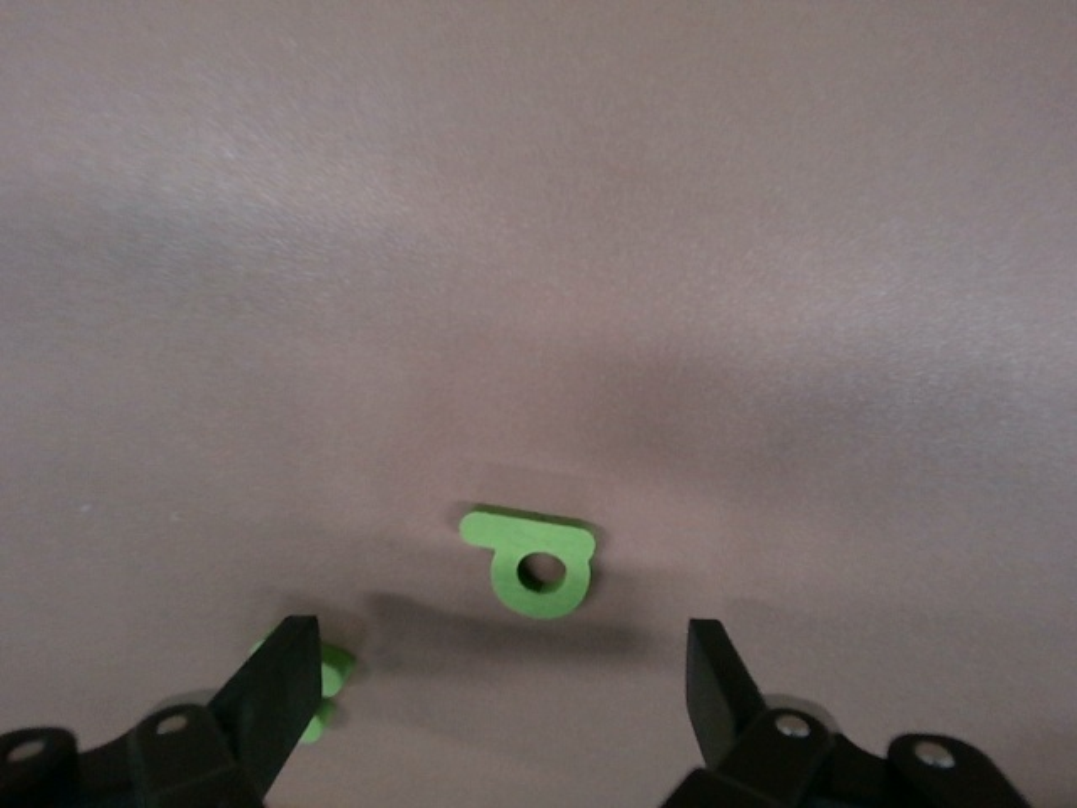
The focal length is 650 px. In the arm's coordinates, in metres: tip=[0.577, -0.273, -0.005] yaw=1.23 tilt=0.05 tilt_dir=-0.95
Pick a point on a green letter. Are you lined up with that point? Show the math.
Green letter: at (530, 559)
Spot straight below the gripper: (504, 651)
Gap right in the image: about 0.007 m
Gap up in the image: about 0.025 m
Image right, in the arm's axes = (cos(yaw), sin(yaw)) = (cos(1.23), sin(1.23)) = (0.334, 0.942)
Image up, in the arm's axes = (-sin(yaw), cos(yaw)) = (-0.942, 0.334)
Move = gap right * image right + gap up * image up = 0.007 * (0.334, 0.942) + 0.025 * (-0.942, 0.334) = (-0.021, 0.015) m
Target = tip + move = (0.577, -0.273) + (-0.021, 0.015) = (0.556, -0.258) m
Length of the move = sqrt((-0.021)^2 + 0.015^2) = 0.026 m
Lined up (within 0.02 m)? 0.026 >= 0.02, so no
